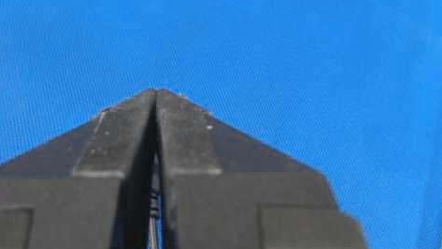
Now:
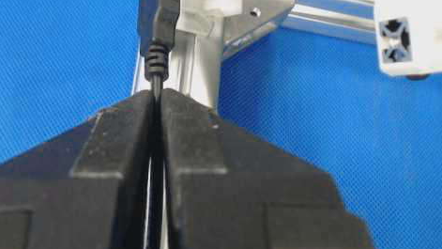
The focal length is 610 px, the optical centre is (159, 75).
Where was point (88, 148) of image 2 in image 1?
on the gripper
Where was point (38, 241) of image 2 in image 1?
on the gripper
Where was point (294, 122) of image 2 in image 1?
out of view
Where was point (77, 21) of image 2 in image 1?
[420, 88]
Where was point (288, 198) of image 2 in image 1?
on the gripper
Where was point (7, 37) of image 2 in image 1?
[368, 83]
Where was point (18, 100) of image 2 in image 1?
[377, 130]
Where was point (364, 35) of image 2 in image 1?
out of view
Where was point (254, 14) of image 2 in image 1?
out of view
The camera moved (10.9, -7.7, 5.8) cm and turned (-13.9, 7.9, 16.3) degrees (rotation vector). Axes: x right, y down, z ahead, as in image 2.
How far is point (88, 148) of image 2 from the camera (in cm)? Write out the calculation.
Same point in image 1: it moves with the camera, so can't triangulate
Depth by eye ≈ 11.0 cm
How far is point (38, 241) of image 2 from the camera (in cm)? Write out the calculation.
Same point in image 1: it moves with the camera, so can't triangulate
Depth by eye ≈ 8.0 cm
